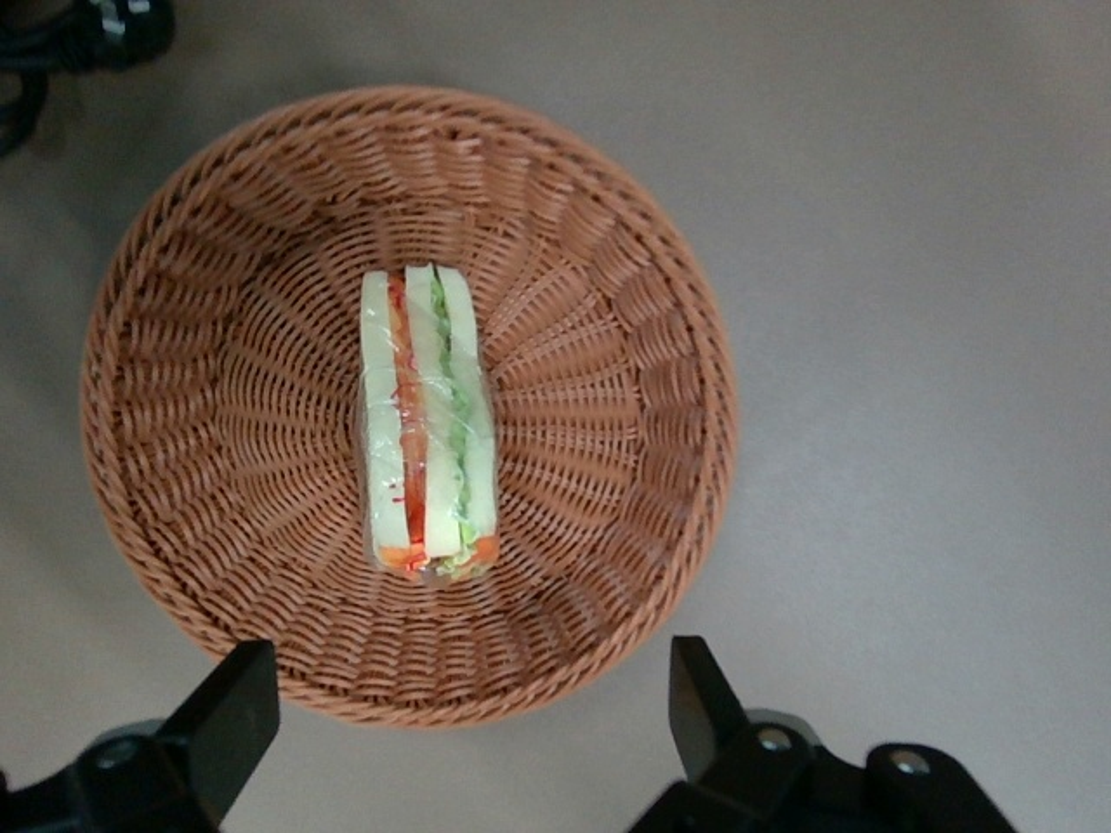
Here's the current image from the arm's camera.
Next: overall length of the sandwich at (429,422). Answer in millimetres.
149 millimetres
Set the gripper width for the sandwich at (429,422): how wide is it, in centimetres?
5.7 centimetres
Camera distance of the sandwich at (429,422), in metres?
0.293 metres
